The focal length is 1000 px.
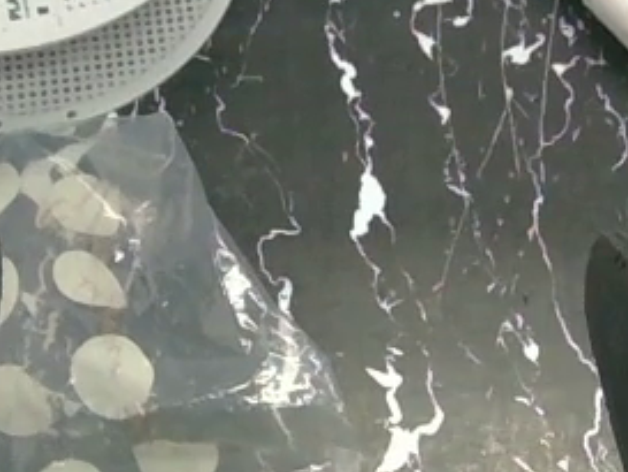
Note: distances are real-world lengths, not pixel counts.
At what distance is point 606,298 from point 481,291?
0.820 feet

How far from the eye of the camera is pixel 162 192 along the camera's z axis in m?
0.40

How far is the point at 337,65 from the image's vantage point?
1.381 feet

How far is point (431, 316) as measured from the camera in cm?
38.6

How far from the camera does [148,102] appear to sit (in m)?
0.41

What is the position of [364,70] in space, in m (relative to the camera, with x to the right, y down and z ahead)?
(0.022, -0.071, 0.421)

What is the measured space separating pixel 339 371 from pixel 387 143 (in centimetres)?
9.6

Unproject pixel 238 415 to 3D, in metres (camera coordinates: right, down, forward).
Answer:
(-0.027, 0.064, 0.368)

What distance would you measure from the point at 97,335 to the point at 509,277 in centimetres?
15.9

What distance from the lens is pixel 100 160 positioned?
0.40m

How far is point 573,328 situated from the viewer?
15.32 inches

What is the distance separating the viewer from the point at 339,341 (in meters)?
0.38

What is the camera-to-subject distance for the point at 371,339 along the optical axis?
38.1 centimetres

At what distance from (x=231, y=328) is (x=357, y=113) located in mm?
105

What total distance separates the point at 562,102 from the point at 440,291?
0.10 metres

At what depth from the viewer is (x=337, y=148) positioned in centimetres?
40.8

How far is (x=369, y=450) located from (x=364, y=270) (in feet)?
0.22

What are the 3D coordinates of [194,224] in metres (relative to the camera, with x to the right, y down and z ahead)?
(-0.047, -0.005, 0.392)
